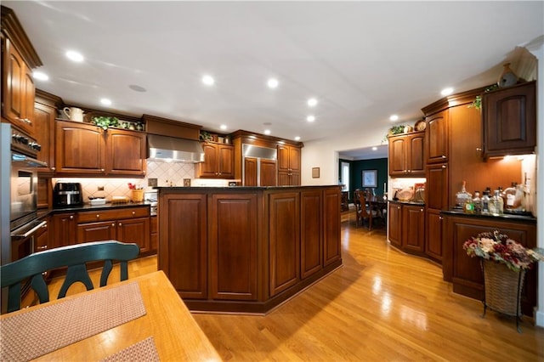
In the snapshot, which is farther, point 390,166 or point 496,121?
point 390,166

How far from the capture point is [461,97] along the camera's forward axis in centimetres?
286

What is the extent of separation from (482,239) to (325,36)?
8.20 feet

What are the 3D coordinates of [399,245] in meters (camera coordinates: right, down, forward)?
(2.45, 1.24, 3.89)

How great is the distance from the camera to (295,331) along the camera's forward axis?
1.80m

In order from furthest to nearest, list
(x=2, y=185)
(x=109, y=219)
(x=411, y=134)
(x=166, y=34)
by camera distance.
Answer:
(x=411, y=134)
(x=109, y=219)
(x=166, y=34)
(x=2, y=185)

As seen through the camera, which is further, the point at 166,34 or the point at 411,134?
the point at 411,134

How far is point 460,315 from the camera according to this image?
2.00m

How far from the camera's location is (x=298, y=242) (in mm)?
2439

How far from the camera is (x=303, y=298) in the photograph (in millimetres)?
2322

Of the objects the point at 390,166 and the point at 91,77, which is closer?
the point at 91,77

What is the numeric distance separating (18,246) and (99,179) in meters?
2.16

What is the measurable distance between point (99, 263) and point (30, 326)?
10.1ft

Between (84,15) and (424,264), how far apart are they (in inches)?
195

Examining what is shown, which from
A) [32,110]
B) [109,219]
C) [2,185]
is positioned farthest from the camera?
[109,219]

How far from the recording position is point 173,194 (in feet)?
6.93

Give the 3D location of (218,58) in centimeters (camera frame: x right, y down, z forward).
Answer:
(-55, -125, 206)

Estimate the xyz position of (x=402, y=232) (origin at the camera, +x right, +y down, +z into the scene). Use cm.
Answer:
(245, 97, 380)

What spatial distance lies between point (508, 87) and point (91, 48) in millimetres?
4166

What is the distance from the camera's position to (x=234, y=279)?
2.08 m

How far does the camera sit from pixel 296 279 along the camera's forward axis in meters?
2.40

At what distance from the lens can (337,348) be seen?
1611 mm

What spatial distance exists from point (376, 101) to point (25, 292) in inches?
196
